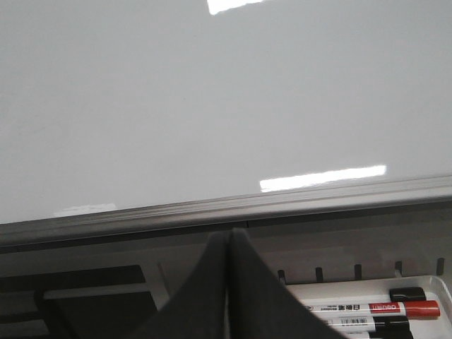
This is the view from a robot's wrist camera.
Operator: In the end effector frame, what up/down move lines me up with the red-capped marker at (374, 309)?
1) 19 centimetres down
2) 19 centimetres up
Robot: 1
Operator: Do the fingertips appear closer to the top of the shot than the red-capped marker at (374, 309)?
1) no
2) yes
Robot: 2
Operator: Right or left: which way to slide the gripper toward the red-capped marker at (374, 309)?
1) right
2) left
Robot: 1
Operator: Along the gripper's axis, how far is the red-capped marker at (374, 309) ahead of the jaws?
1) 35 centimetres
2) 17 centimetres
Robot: 2
